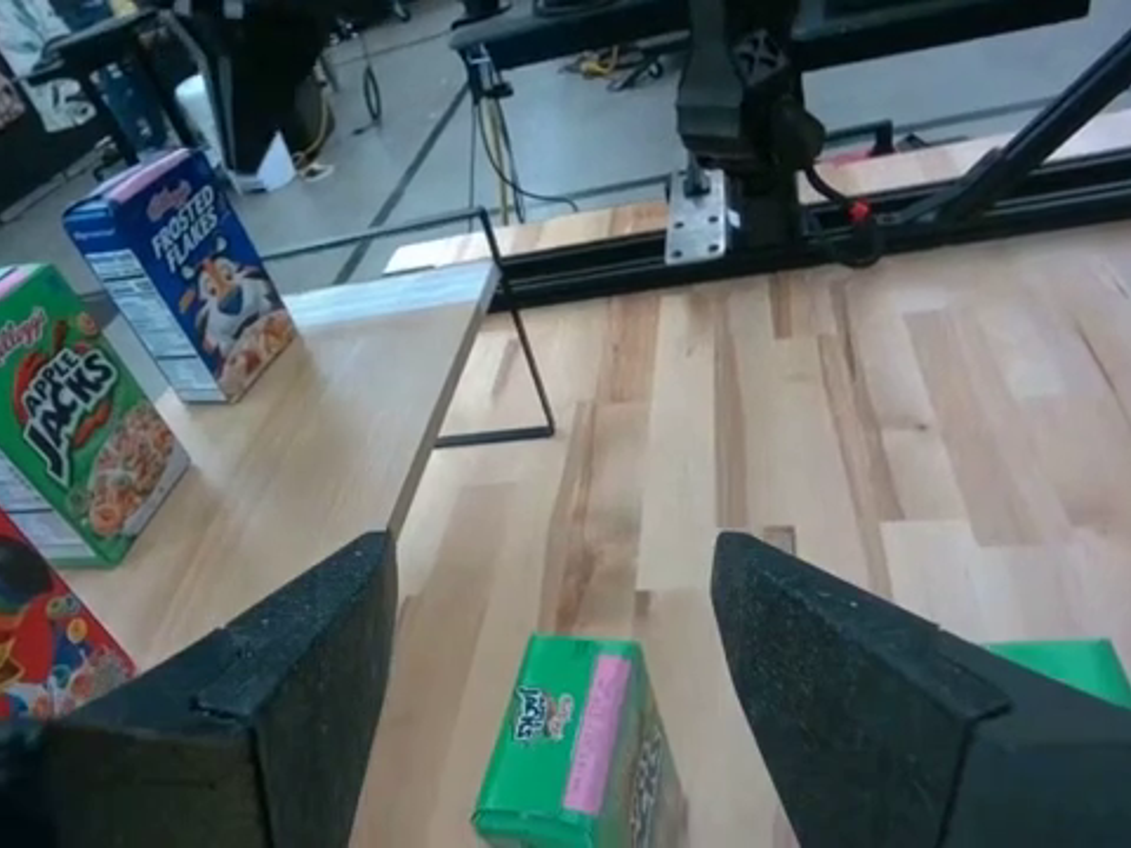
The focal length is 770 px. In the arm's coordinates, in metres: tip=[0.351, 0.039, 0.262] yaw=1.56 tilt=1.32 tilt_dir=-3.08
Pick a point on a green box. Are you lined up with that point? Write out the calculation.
Green box: pixel (583, 780)
Where the gripper would land if lowered straight down: below the picture
Gap right in the picture ≈ -0.023 m
Gap up in the picture ≈ 0.049 m
Picture right, in the arm's axes = (cos(yaw), sin(yaw)) = (cos(1.56), sin(1.56)) = (0.011, 1.000)
Picture up, in the arm's axes = (-sin(yaw), cos(yaw)) = (-1.000, 0.011)
Move = gap right × picture right + gap up × picture up = -0.023 × (0.011, 1.000) + 0.049 × (-1.000, 0.011) = (-0.049, -0.022) m
New position = tip + move = (0.351, 0.039) + (-0.049, -0.022) = (0.302, 0.017) m
Distance to move = √((-0.049)² + (-0.022)²) = 0.054 m
Lined up (within 0.02 m)? 0.054 ≥ 0.02, so no
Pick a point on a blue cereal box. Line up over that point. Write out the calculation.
Blue cereal box: pixel (154, 227)
Where the gripper would land if lowered straight down: below the picture
Gap right in the picture ≈ -0.190 m
Gap up in the picture ≈ 0.296 m
Picture right, in the arm's axes = (cos(yaw), sin(yaw)) = (cos(1.56), sin(1.56)) = (0.011, 1.000)
Picture up, in the arm's axes = (-sin(yaw), cos(yaw)) = (-1.000, 0.011)
Move = gap right × picture right + gap up × picture up = -0.190 × (0.011, 1.000) + 0.296 × (-1.000, 0.011) = (-0.298, -0.187) m
New position = tip + move = (0.351, 0.039) + (-0.298, -0.187) = (0.053, -0.148) m
Distance to move = √((-0.298)² + (-0.187)²) = 0.352 m
Lined up before the move (within 0.02 m)? 0.352 ≥ 0.02, so no
